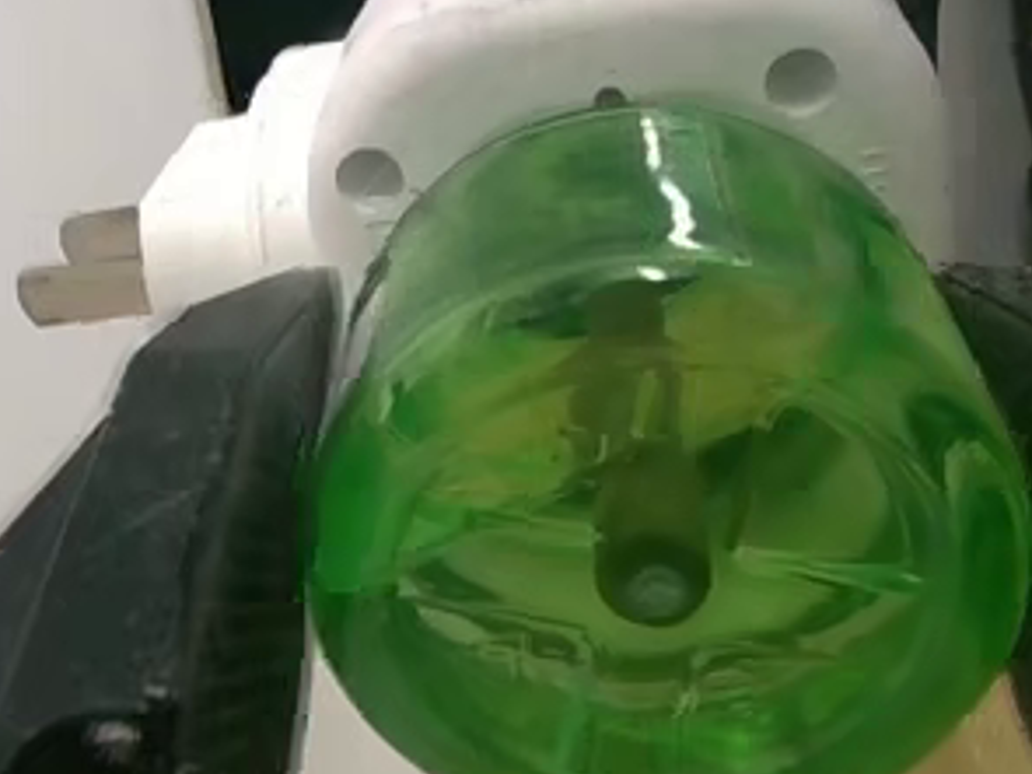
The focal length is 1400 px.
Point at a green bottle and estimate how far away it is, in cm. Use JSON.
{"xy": [673, 551], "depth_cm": 8.1}
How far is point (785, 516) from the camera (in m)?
0.079
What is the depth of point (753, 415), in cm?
7.7
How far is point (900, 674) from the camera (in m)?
0.081
